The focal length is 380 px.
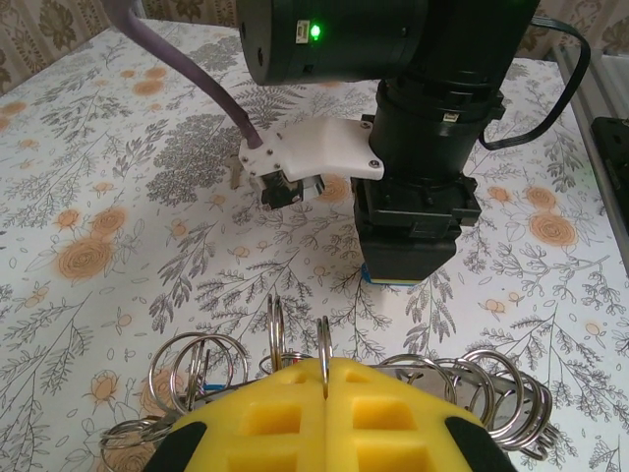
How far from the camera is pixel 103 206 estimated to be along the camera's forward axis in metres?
0.355

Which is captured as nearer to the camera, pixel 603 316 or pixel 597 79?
pixel 603 316

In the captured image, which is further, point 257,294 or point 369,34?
point 257,294

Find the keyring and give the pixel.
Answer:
(207, 359)

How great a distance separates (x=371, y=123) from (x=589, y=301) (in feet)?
0.706

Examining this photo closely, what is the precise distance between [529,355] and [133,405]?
26.2cm

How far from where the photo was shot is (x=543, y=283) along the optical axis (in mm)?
297

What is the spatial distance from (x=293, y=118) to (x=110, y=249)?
0.807 feet

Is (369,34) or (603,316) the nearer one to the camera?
(369,34)

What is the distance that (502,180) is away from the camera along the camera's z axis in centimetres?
37.8

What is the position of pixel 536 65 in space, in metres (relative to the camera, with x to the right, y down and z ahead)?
(0.309, -0.242, 0.536)

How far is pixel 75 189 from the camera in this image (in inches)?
14.58

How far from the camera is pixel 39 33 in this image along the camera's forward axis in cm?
56.2

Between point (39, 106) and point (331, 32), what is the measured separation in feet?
1.624

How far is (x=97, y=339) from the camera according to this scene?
0.268 m

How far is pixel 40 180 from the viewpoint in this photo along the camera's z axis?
14.93 inches

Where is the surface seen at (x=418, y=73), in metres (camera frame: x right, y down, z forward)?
(0.045, -0.073, 0.171)

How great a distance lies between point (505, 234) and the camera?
1.084 feet
